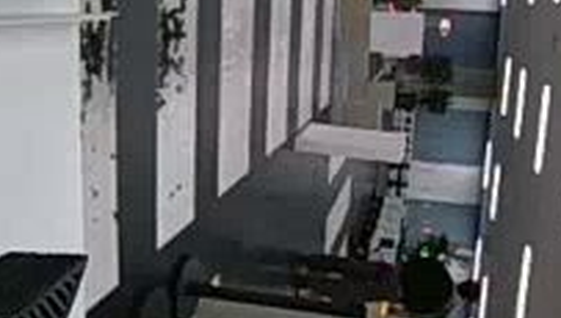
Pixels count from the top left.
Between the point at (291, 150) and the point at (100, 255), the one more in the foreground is the point at (100, 255).
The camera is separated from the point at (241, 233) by 383 centimeters.
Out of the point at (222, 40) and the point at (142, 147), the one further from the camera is the point at (222, 40).
